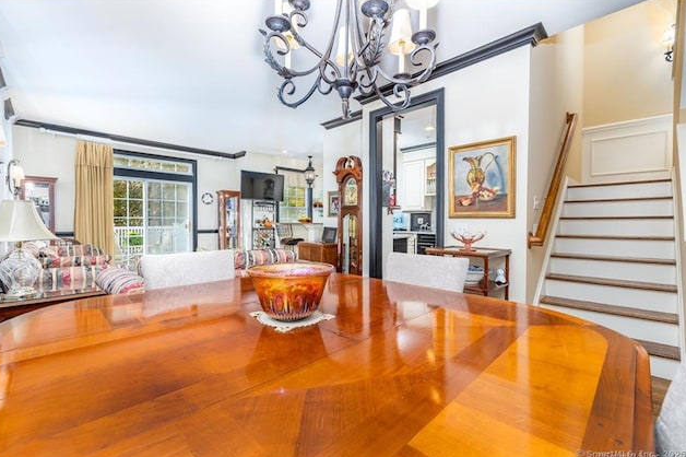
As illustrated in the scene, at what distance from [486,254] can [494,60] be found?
1.71 meters

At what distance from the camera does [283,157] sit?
297 inches

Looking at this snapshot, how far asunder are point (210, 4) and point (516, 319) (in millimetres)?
2664

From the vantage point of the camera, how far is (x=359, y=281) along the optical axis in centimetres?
169

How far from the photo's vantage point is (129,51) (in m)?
2.80

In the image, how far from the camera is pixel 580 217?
3.61 meters

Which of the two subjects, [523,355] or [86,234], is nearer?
[523,355]

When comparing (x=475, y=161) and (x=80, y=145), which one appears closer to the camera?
(x=475, y=161)

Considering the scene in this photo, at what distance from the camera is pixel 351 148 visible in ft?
15.1

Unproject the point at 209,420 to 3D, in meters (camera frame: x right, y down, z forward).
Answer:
(-0.22, 0.31, 0.51)

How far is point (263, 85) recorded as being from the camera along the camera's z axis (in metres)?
3.51

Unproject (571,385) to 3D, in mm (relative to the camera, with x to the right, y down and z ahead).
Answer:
(461, 316, 637)

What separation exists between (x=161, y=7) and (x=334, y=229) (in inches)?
131

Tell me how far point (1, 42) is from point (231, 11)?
2064 millimetres

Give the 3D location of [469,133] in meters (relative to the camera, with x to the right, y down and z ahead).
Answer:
(1.18, -0.89, 2.97)

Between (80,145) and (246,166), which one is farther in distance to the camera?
(246,166)

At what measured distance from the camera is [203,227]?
22.2 ft

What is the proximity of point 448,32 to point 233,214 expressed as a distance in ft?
18.2

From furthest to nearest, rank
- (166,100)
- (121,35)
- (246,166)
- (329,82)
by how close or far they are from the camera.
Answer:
(246,166)
(166,100)
(121,35)
(329,82)

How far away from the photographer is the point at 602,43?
14.4 feet

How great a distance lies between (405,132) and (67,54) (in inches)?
175

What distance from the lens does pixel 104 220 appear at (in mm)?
5394

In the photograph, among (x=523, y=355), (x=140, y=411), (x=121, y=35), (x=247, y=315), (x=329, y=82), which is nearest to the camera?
(x=140, y=411)
